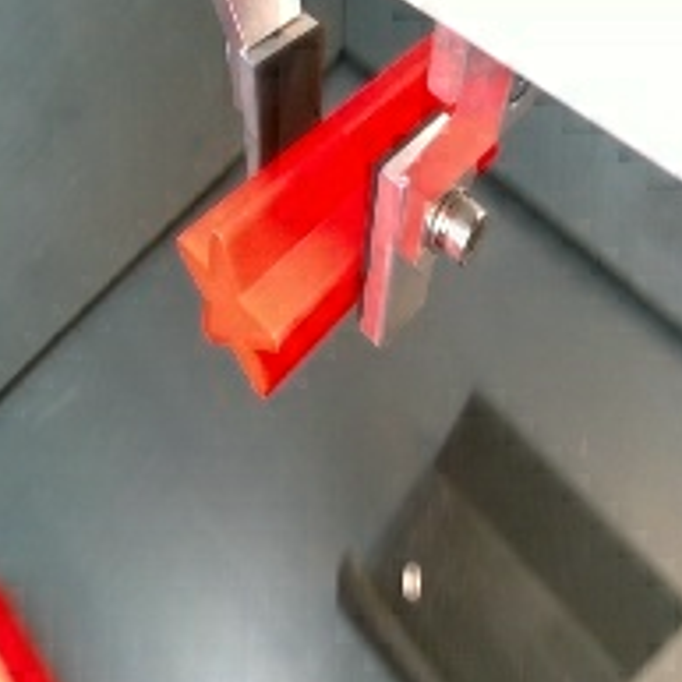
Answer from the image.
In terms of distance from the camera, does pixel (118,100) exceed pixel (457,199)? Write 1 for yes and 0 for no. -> 1
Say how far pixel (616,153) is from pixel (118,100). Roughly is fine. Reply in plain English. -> Somewhere around 12 inches.
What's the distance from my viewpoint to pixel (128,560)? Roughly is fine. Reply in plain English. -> Approximately 11 inches.
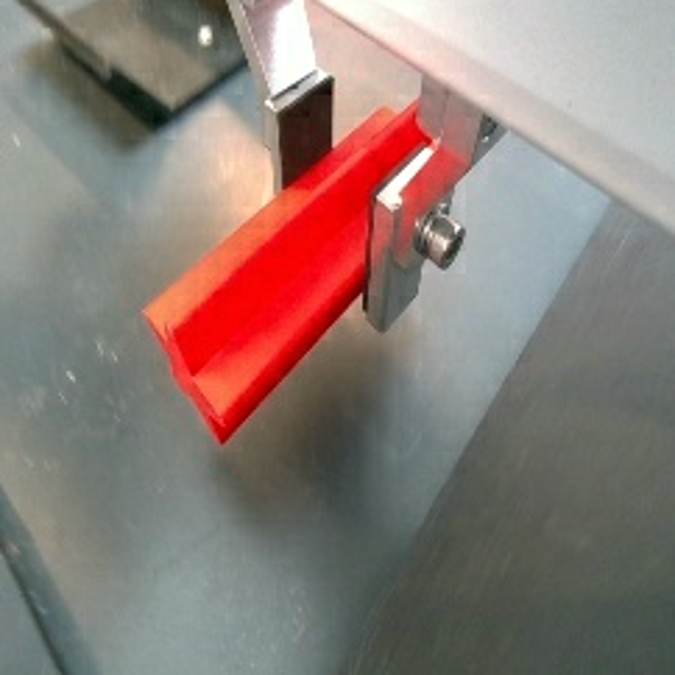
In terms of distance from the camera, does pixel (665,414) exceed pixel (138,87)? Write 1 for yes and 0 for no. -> 0
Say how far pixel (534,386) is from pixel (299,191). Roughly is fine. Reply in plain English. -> Somewhere around 4 inches.
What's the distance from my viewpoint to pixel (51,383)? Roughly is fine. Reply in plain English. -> Approximately 7 inches.
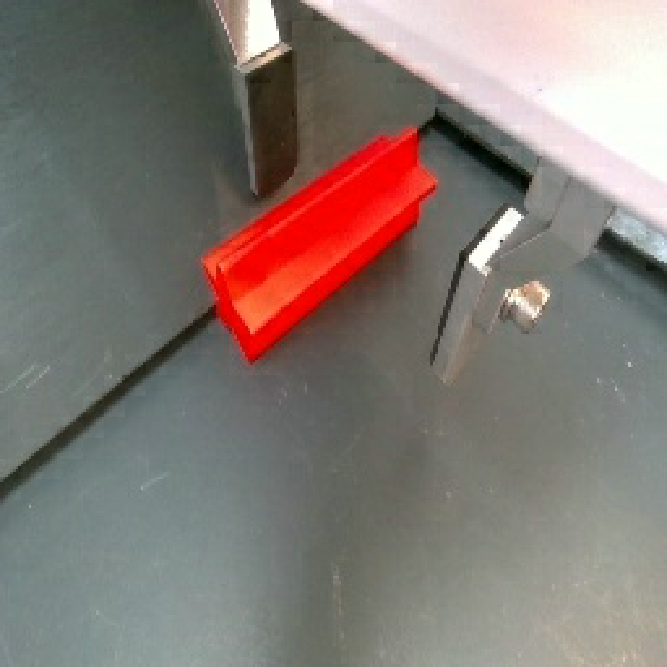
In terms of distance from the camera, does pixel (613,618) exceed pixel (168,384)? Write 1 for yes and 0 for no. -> 0
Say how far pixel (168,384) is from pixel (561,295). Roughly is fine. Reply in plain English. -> Somewhere around 7 inches.
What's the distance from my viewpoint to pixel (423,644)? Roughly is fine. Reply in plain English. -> Approximately 5 inches.
